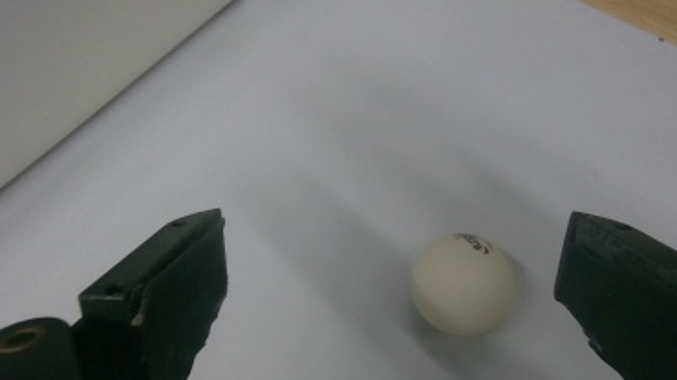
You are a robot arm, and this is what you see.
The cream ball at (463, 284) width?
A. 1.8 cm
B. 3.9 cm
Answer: B. 3.9 cm
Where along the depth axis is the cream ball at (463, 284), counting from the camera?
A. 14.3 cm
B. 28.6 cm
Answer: A. 14.3 cm
